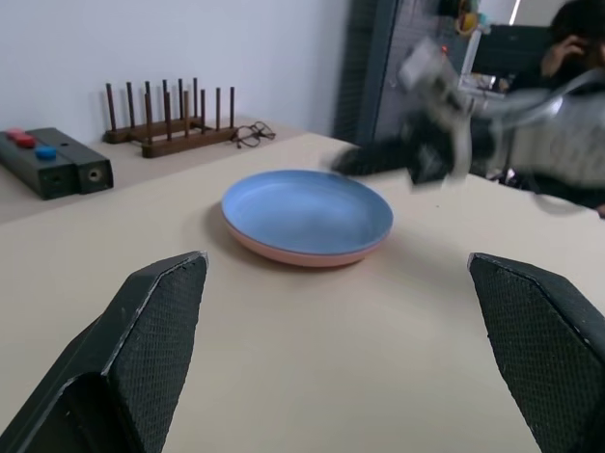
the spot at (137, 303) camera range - 3 inches
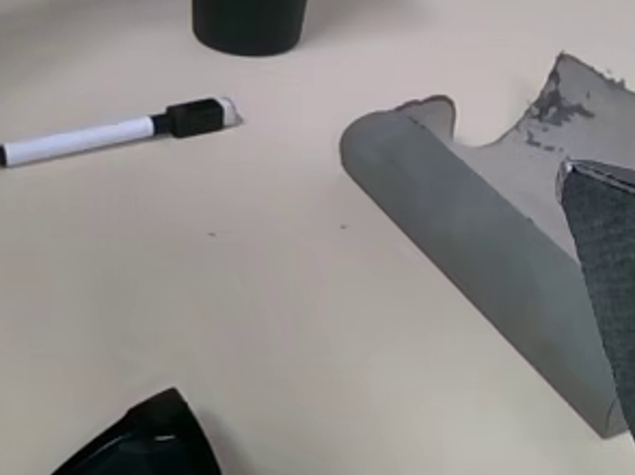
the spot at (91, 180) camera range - 13 inches
